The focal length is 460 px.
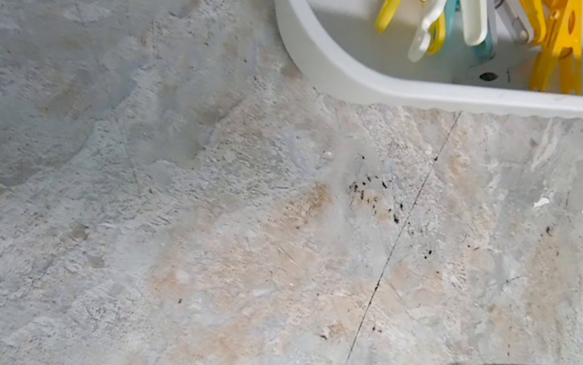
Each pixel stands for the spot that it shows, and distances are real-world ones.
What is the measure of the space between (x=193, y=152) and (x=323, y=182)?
0.062 m

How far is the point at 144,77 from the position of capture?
0.722ft

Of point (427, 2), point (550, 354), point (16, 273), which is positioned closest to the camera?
point (16, 273)

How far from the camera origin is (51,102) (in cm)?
21.3

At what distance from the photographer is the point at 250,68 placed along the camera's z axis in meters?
0.229

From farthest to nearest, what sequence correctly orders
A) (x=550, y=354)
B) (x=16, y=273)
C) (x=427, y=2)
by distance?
1. (x=550, y=354)
2. (x=427, y=2)
3. (x=16, y=273)

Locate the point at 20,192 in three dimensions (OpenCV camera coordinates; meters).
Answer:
(-0.107, 0.005, 0.208)

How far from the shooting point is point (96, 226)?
0.212 metres

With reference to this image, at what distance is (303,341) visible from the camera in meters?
0.224

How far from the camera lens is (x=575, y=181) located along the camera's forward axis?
26.2 cm

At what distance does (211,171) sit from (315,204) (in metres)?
0.050

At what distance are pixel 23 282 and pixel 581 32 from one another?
0.318 meters

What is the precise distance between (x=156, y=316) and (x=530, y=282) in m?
0.202

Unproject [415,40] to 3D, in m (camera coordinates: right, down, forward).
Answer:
(0.063, -0.066, 0.232)

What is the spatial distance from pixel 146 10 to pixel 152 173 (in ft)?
0.220

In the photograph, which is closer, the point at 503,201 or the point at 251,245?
the point at 251,245

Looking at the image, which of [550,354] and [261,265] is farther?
[550,354]

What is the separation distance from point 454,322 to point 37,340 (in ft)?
0.642

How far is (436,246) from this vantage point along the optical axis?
0.242 meters

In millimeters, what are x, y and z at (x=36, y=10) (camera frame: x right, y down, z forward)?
(-102, -64, 214)

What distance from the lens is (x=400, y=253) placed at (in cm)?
23.8

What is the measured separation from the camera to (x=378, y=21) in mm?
236

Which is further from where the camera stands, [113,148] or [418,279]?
[418,279]
